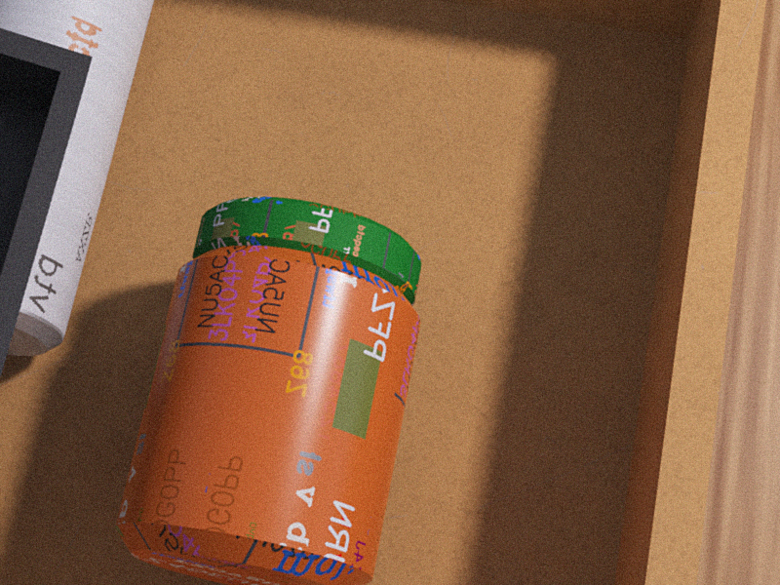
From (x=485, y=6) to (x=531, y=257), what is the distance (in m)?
0.093

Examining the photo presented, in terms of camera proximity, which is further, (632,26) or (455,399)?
(632,26)

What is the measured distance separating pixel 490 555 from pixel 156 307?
0.134 meters

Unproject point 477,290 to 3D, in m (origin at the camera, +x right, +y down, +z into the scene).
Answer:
(0.028, -0.001, 0.476)

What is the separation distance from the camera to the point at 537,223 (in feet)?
1.584

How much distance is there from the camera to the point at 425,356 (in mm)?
469

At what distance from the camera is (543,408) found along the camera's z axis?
463 mm

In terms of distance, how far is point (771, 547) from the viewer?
0.451 meters

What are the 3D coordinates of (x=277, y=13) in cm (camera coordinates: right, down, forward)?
(-3.9, -9.7, 50.9)

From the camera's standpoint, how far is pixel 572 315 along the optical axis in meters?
0.472

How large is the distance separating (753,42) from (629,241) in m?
0.084

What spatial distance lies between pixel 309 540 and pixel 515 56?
19.9 cm

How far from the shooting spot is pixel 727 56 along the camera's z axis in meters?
0.421

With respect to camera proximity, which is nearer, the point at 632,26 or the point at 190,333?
the point at 190,333

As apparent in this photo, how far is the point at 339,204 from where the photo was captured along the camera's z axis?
486 mm

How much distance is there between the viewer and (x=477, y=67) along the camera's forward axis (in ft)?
1.644
